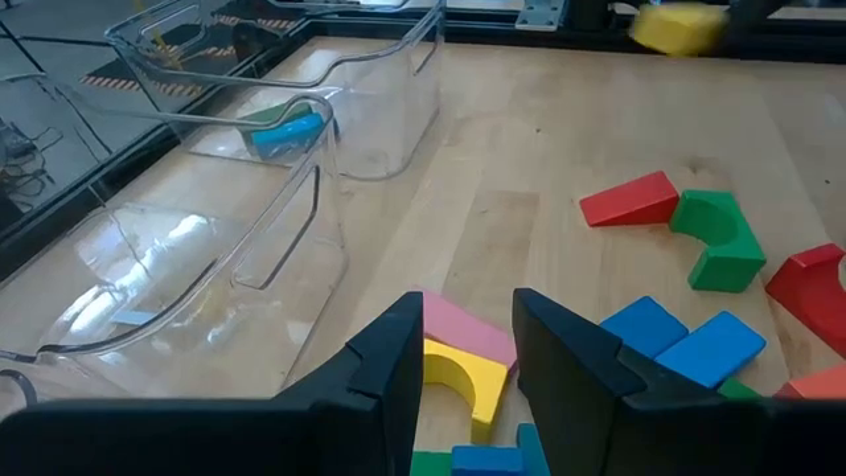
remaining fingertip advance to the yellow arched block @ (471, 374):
65 millimetres.
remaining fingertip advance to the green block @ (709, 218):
165 millimetres.
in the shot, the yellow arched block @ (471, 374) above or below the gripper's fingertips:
Below.
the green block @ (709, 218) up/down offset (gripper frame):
Down by 23 millimetres.
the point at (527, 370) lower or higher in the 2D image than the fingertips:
Lower.
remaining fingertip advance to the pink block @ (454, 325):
103 millimetres.
